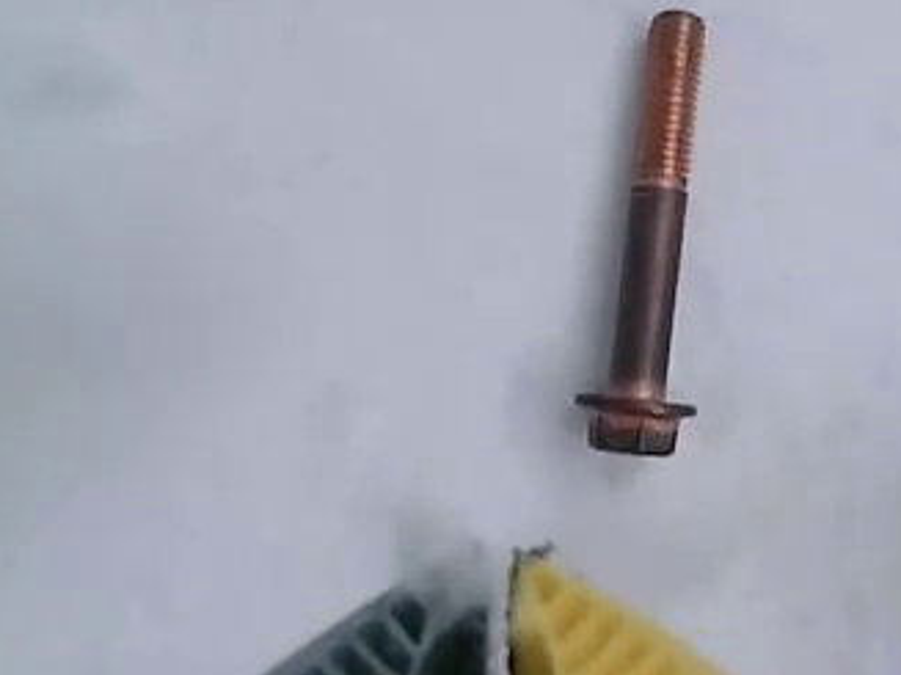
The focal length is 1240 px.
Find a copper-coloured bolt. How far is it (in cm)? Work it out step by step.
Pixel: (648, 246)
Edges: (633, 452), (646, 37)
Apparent span = √((646 - 633)² + (452 - 37)²) = 415 px
Real span ≈ 7.3 cm
Depth = focal length · real span / apparent span = 1240 · 7.3 / 415 = 21.8 cm
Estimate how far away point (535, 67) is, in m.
0.218
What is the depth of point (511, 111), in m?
0.219
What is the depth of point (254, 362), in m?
0.219
